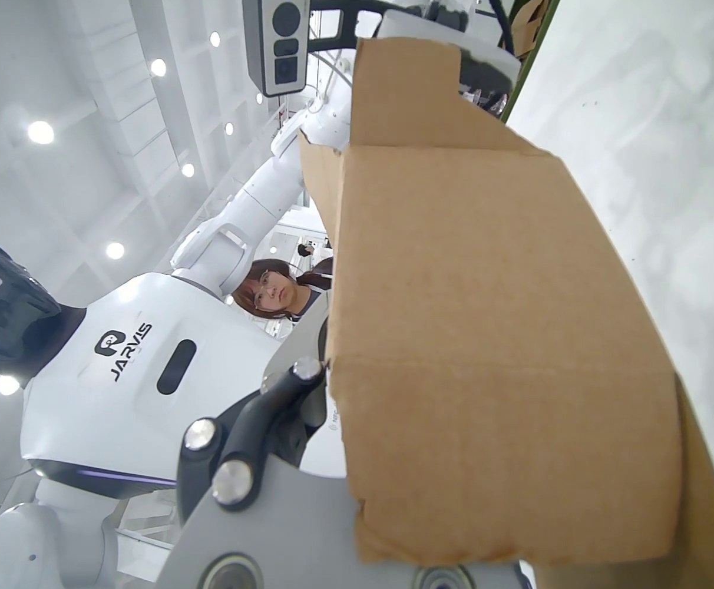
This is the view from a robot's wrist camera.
1. Of the surface at (234, 389) and the surface at (96, 10), which one is farther from the camera?
The surface at (96, 10)
2. between the surface at (270, 302) and the surface at (52, 80) which is further from camera
The surface at (52, 80)
3. Which is closest to the camera between the surface at (55, 401) and the surface at (177, 197)?
The surface at (55, 401)
4. How far does the camera sit from the surface at (204, 255)?
0.500m
5. How far from the surface at (234, 389) is the surface at (204, 255)?
0.265m
6. How far off is the surface at (270, 302) from the surface at (55, 401)?
0.677m
